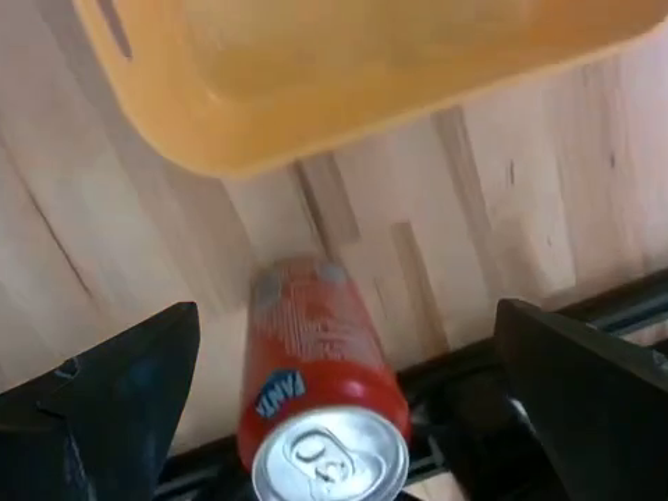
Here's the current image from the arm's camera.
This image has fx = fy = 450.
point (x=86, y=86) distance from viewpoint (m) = 0.213
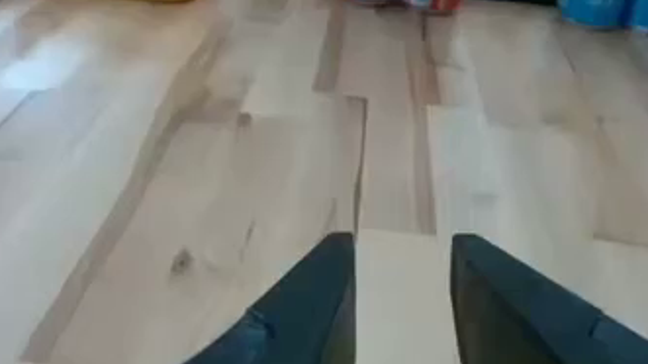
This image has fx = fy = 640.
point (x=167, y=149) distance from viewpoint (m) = 0.394
